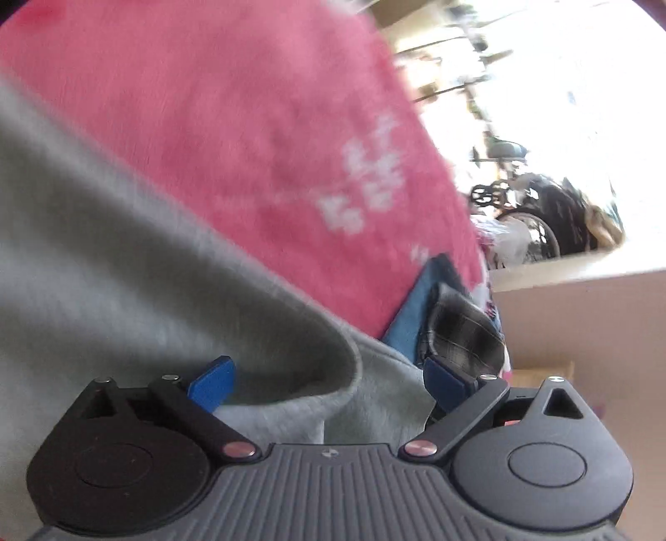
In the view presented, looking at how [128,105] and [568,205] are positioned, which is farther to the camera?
[568,205]

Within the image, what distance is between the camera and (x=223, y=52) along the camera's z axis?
17.7 cm

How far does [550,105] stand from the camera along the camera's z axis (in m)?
1.531

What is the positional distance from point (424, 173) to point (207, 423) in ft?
1.098

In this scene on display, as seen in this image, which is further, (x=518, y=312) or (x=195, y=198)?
(x=518, y=312)

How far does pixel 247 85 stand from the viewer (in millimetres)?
190

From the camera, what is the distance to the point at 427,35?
55.60 inches

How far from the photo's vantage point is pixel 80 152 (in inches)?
4.27

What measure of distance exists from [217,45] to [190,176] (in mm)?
122

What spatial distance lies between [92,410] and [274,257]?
0.143 metres

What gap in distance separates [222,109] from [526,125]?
2.389 meters

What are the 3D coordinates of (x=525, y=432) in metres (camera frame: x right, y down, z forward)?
(0.044, 0.034, 0.055)

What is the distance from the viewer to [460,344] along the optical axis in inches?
11.38

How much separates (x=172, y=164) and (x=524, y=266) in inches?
64.10

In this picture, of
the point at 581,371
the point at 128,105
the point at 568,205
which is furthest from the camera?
the point at 568,205

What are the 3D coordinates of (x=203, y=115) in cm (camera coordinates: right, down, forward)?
(-8.2, -10.9, 16.7)

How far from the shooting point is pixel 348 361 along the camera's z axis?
153mm

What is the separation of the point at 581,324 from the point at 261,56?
145.5cm

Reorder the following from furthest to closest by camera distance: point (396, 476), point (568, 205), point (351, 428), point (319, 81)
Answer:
1. point (568, 205)
2. point (319, 81)
3. point (351, 428)
4. point (396, 476)

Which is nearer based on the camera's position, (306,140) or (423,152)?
(306,140)

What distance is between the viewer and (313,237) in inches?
8.44

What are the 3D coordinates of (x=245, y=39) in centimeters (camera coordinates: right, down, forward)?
(-7.0, -20.3, 19.0)

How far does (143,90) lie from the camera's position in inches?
5.47
